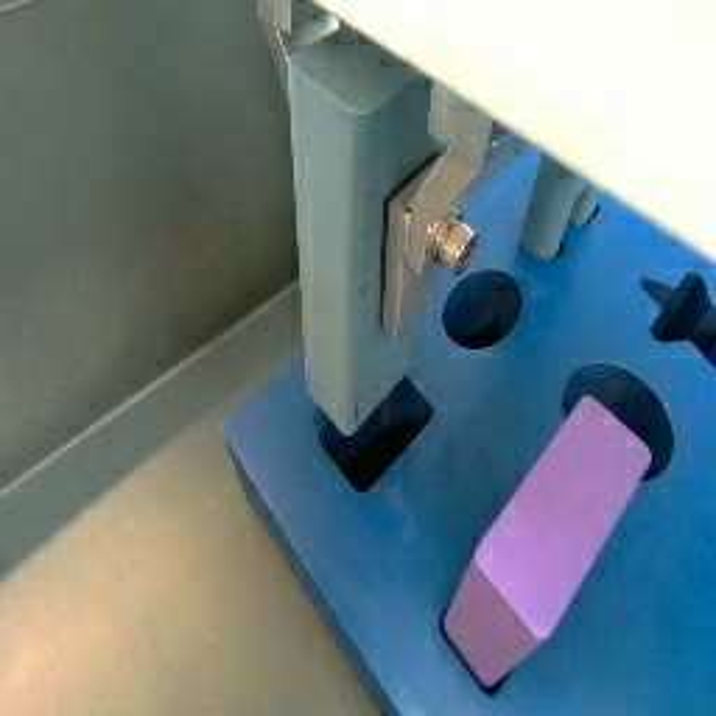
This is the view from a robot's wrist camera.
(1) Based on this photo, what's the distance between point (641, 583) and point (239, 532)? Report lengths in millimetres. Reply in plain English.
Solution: As the crow flies, point (641, 583) to point (239, 532) is 165 mm.
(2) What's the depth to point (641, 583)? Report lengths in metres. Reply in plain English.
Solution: Point (641, 583) lies at roughly 0.147 m from the camera.
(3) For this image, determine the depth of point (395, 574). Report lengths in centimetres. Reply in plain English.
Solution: Measured from the camera, point (395, 574) is 15.0 cm away.
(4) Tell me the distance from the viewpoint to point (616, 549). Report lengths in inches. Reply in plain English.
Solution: The range from the camera to point (616, 549) is 6.0 in.
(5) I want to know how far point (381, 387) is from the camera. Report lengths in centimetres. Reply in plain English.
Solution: The distance between the lens and point (381, 387) is 16.2 cm.
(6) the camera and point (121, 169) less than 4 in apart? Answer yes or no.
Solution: No
